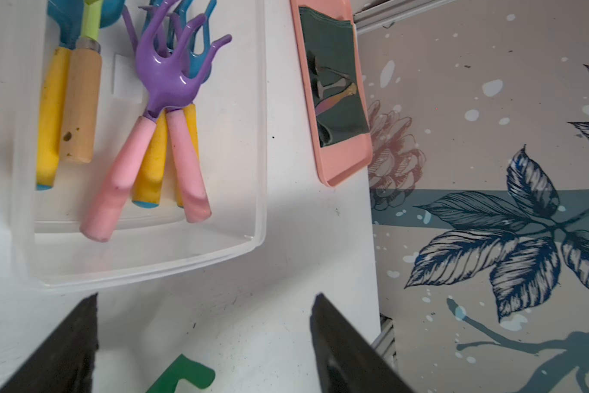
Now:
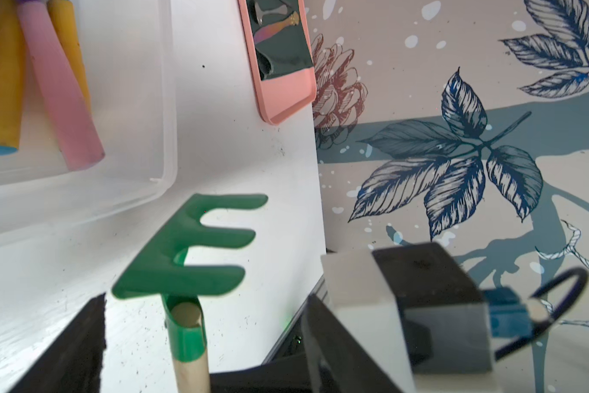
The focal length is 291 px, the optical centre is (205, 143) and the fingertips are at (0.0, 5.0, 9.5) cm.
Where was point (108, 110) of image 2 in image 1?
[209, 175]
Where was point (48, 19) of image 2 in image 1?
[184, 120]
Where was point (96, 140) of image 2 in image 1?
[207, 202]
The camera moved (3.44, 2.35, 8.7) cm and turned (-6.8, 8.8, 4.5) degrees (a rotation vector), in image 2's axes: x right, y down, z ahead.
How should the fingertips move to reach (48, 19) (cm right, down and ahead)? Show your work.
Match in image 1: (184, 120)
Lens distortion: small
Without the rotation = (184, 120) rotated by (6.8, -8.8, -4.5) degrees = (134, 87)
Disparity in x = 134 − 48 = 86 px
Pixels from centre = 134 − 205 = -71 px
Depth = (focal length × move right − pixels from centre × move ahead) ÷ disparity = (291 × 3.44 − (-71) × 8.7) ÷ 86 = (1001.04 − (-617.7)) ÷ 86 = 1618.74 ÷ 86 = 18.8 cm
Right of the camera ≈ -10.1 cm
Down from the camera ≈ -7.5 cm
Offset = (right, down, depth) − fingertips = (-10.1, -7.5, 18.8) − (0.0, 5.0, 9.5) = (-10.1, -12.5, 9.3) cm
Is that point where the fingertips would close? no
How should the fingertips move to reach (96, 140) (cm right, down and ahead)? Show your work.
Match in image 1: (207, 202)
Lens distortion: small
Without the rotation = (207, 202) rotated by (6.8, -8.8, -4.5) degrees = (166, 169)
Disparity in x = 166 − 96 = 70 px
Pixels from centre = 166 − 205 = -39 px
Depth = (focal length × move right − pixels from centre × move ahead) ÷ disparity = (291 × 3.44 − (-39) × 8.7) ÷ 70 = (1001.04 − (-339.3)) ÷ 70 = 1340.34 ÷ 70 = 19.1 cm
Right of the camera = (x − centre x) × depth ÷ focal length = (96 − 205) × 19.1 ÷ 291 = -7.2 cm
Down from the camera = (y − centre y) × depth ÷ focal length = (140 − 143) × 19.1 ÷ 291 = -0.2 cm
Offset = (right, down, depth) − fingertips = (-7.2, -0.2, 19.1) − (0.0, 5.0, 9.5) = (-7.2, -5.2, 9.6) cm
Is that point where the fingertips would close? no
